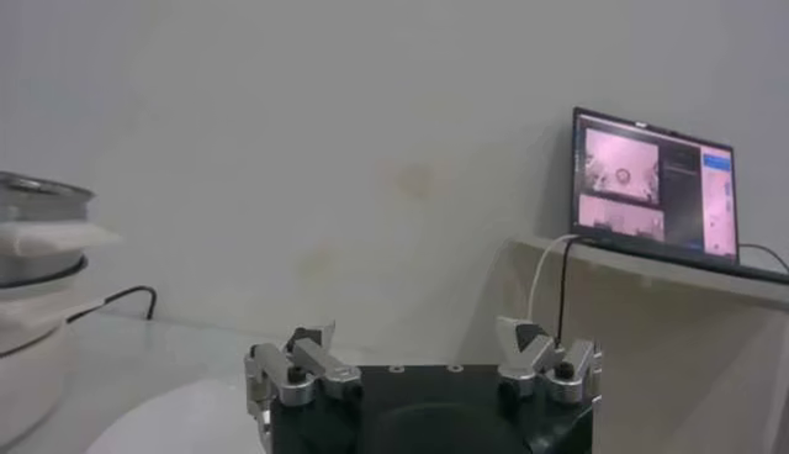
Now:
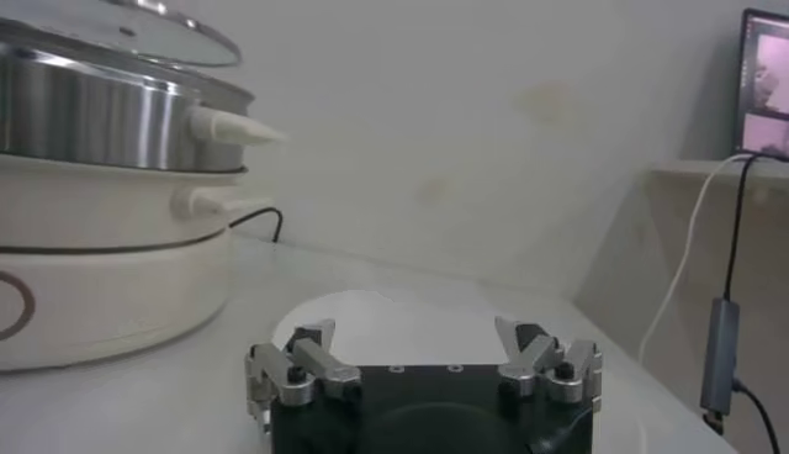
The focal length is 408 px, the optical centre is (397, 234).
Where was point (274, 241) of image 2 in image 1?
[147, 318]
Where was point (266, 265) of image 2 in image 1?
[129, 350]
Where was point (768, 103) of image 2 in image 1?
[596, 185]
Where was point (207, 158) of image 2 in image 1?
[19, 270]
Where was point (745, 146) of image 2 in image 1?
[580, 221]
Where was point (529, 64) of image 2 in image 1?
[400, 146]
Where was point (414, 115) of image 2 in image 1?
[294, 191]
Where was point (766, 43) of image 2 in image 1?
[591, 136]
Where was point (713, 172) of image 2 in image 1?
[547, 248]
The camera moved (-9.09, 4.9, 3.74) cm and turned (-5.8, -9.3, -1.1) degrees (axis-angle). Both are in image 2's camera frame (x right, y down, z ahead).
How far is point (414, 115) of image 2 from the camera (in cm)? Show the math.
In image 1: (294, 191)
Lens distortion: small
With the camera's turn undone = (294, 191) rotated by (5.8, 9.3, 1.1) degrees = (362, 149)
Shift in x = 362 - 414 = -52 px
Pixels from centre = 362 - 397 = -35 px
Depth = (focal length * move right - pixels from centre * move ahead) / shift = (408 * (-9.09) - (-35) * 3.74) / (-52) = (-3708.72 - (-130.9)) / (-52) = -3577.82 / (-52) = 68.8 cm
